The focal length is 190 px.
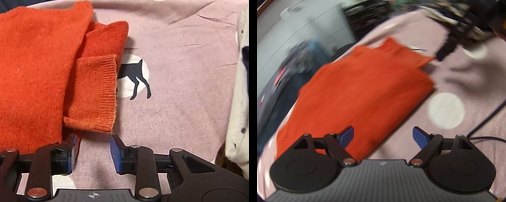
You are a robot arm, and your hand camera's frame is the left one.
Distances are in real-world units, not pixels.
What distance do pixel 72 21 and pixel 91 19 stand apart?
3.5 cm

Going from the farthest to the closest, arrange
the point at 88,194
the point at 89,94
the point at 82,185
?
the point at 89,94
the point at 82,185
the point at 88,194

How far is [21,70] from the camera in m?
0.25

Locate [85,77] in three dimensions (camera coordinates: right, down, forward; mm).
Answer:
(-49, -29, 230)

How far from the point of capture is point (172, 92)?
0.732 feet

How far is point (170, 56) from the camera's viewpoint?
0.25 meters

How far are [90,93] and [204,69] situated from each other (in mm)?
148

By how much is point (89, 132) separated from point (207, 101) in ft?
0.47

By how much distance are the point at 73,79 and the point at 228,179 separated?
0.21 meters

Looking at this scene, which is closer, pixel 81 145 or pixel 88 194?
pixel 88 194

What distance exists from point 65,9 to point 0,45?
14.0 cm

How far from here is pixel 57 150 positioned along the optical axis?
8.9cm

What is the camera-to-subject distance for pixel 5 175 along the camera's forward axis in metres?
0.06

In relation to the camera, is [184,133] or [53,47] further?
[53,47]

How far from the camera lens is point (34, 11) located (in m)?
0.29

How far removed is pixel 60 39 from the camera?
269 mm

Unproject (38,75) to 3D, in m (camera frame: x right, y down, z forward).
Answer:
(-0.115, -0.034, 0.234)

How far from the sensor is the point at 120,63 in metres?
0.25

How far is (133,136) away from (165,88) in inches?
2.79

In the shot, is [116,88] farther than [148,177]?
Yes

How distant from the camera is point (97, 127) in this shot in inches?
7.96

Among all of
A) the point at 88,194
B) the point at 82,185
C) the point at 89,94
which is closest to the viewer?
the point at 88,194

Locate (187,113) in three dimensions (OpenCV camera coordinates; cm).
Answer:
(7.3, 1.5, 20.8)
